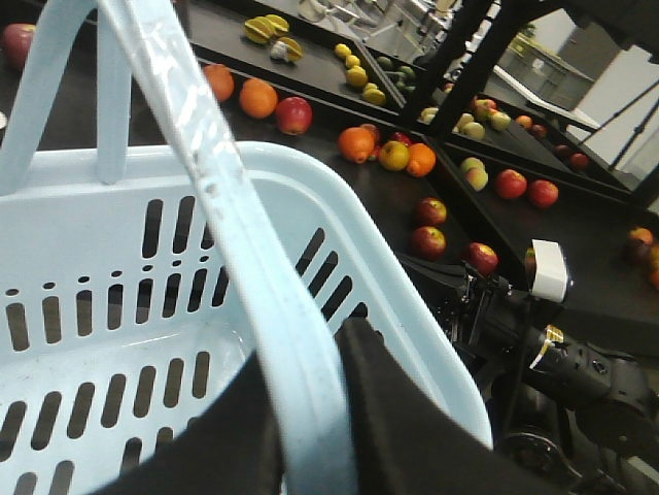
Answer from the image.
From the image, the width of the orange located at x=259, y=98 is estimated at 4 inches.
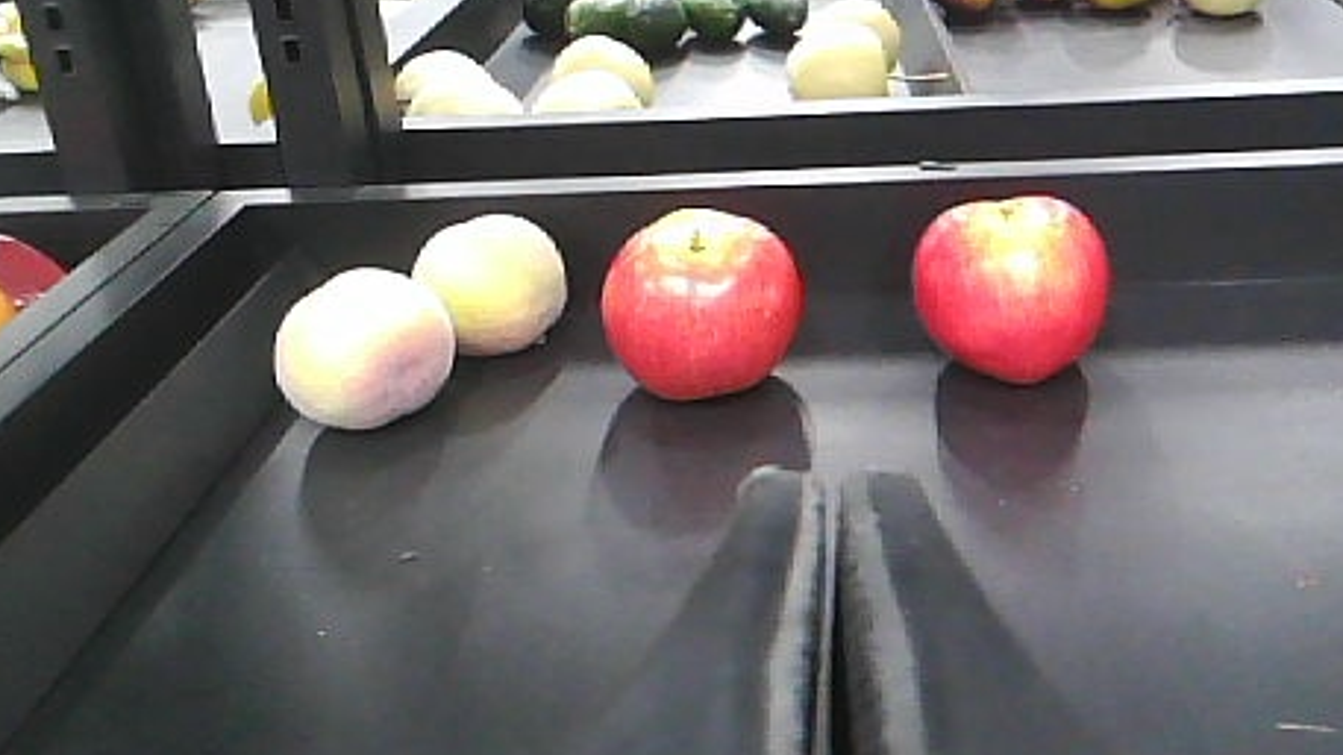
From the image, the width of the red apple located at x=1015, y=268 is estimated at 4 inches.
